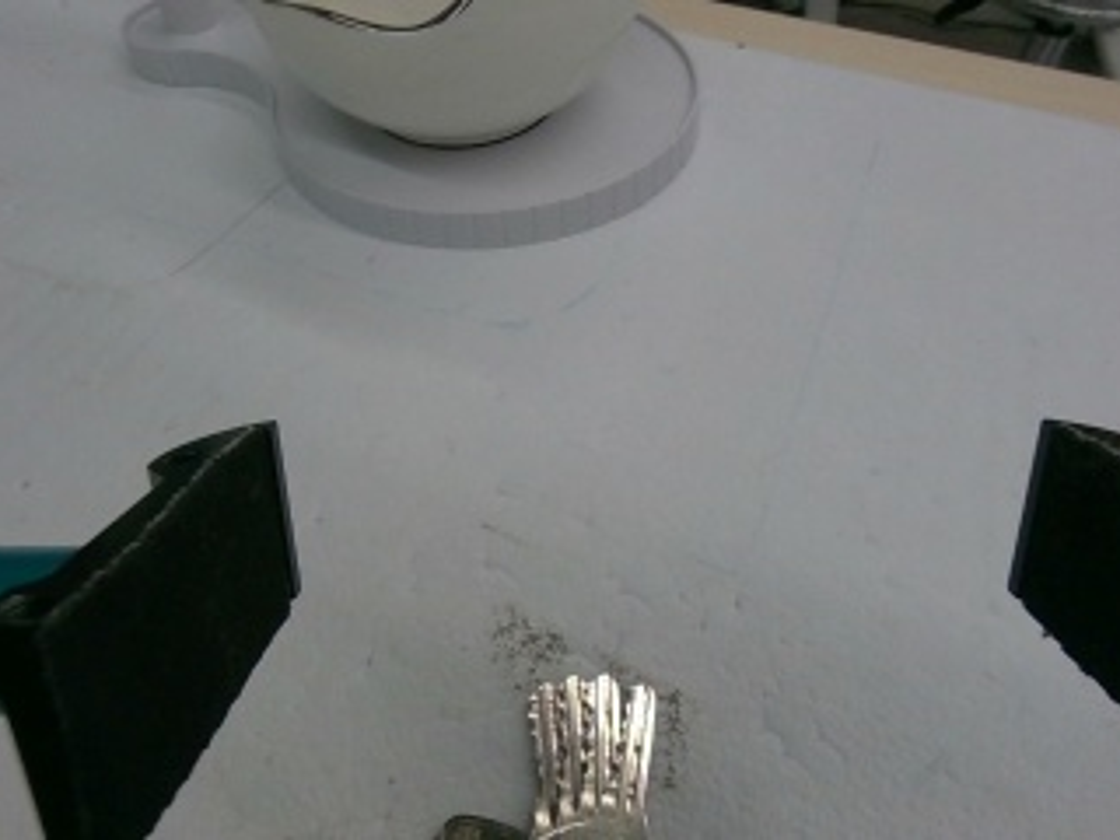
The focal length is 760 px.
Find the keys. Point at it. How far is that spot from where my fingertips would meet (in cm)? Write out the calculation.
Where the fingertips would meet: at (629, 463), depth ≈ 11.2 cm
Keys: at (589, 757), depth ≈ 16.2 cm
Forward = object depth - fingertip depth = 16.2 - 11.2 = 5.0 cm
Right of the fingertips ≈ -0.5 cm
Down from the fingertips ≈ 6.6 cm
Total distance = sqrt(forward^2 + right^2 + down^2) = sqrt(5.0^2 + (-0.5)^2 + 6.6^2) = 8.3 cm
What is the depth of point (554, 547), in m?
0.194
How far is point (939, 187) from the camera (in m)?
0.287
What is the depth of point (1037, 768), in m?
0.162
